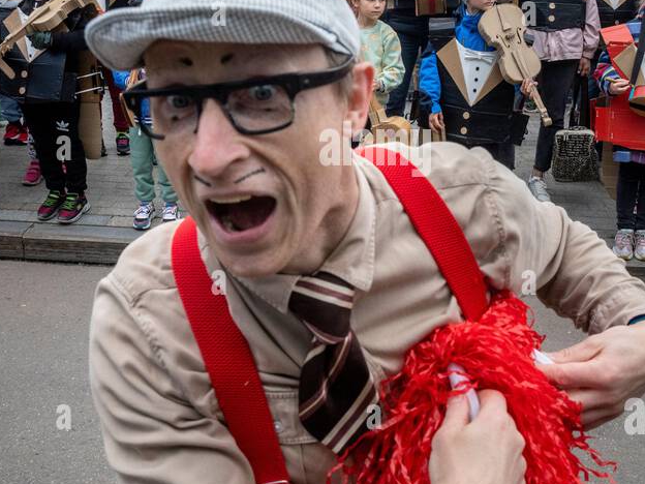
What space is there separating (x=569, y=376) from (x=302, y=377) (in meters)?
0.48

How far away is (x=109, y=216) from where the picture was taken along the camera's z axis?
684cm

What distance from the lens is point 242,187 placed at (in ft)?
4.13

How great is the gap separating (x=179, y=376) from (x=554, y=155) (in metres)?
6.80

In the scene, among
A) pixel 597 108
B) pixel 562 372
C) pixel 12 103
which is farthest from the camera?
pixel 12 103

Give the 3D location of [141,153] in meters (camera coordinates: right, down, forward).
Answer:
(-1.35, -0.66, 6.60)

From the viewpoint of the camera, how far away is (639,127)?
601 cm

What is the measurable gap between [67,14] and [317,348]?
5664mm

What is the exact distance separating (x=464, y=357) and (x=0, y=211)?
6.14 metres

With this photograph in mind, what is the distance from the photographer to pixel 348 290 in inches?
54.0

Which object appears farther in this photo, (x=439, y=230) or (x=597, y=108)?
(x=597, y=108)

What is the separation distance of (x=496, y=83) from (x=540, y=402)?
204 inches

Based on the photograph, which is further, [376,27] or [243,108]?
[376,27]

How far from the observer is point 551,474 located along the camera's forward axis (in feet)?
4.60

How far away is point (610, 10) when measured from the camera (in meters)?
7.08

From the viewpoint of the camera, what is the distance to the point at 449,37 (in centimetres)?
740

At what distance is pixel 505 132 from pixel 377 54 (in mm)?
1133

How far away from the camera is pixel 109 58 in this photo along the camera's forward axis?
1.30 metres

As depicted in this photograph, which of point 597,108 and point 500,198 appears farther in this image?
point 597,108

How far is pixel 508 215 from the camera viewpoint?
5.26 feet

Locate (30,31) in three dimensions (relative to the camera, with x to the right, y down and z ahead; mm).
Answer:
(-2086, -1511, 6335)

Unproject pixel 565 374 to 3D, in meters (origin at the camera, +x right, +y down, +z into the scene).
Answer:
(0.42, 0.23, 1.49)

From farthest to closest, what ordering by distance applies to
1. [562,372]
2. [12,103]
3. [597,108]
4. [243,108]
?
[12,103] > [597,108] > [562,372] > [243,108]
